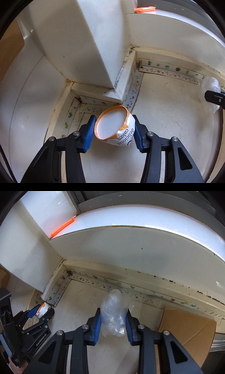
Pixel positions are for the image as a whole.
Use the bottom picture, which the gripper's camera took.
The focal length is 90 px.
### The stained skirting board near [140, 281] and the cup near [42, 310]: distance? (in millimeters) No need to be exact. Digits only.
215

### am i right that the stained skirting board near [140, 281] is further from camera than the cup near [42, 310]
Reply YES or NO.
NO

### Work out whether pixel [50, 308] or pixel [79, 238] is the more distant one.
pixel [50, 308]

